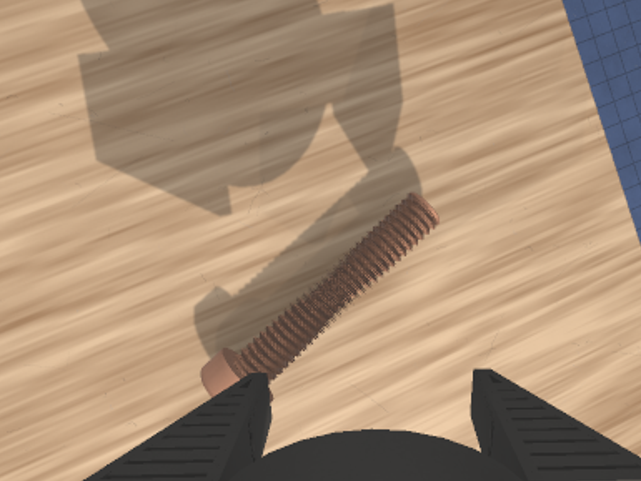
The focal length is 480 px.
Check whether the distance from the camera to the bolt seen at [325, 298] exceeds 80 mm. Yes.
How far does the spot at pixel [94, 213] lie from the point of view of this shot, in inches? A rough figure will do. 9 in, roughly.
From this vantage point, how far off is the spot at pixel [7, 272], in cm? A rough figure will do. Maybe 21 cm.
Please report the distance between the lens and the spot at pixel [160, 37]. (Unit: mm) About 218 mm.
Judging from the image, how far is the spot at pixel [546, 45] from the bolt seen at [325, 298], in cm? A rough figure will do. 17 cm
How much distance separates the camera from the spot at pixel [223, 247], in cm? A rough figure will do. Approximately 22 cm.
